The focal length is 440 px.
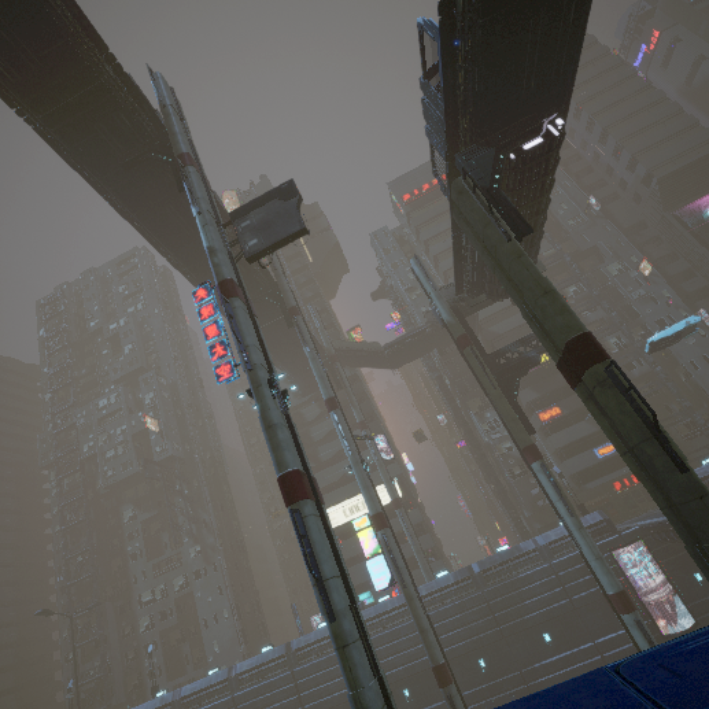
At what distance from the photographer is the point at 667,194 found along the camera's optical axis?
57.9 metres

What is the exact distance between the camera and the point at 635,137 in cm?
6093

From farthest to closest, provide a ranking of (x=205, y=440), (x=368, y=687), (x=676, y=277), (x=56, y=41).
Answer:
(x=205, y=440)
(x=676, y=277)
(x=56, y=41)
(x=368, y=687)

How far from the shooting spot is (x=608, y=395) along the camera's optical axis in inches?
526

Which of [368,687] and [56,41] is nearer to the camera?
[368,687]

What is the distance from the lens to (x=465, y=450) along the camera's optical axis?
73.7 metres

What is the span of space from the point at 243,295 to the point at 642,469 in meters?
16.1

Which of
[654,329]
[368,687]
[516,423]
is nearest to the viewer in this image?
[368,687]

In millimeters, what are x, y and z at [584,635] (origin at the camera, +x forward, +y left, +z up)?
(33160, -17773, -21835)

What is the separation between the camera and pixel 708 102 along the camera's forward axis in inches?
3127

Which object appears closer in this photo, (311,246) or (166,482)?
(166,482)

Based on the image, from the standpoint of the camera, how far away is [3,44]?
20.2 metres

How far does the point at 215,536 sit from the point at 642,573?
4854cm

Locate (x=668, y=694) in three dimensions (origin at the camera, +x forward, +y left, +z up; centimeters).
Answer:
(112, -82, -90)

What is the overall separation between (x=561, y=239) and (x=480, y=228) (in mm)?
55575

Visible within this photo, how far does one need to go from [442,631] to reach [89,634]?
48.8 meters

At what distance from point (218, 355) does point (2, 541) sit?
7828 cm

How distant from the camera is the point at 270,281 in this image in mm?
40413

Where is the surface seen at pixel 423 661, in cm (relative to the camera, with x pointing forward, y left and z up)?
(3457, -559, -2532)

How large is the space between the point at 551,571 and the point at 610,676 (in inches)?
1606

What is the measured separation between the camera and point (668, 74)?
277 ft

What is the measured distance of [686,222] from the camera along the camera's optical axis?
72455mm
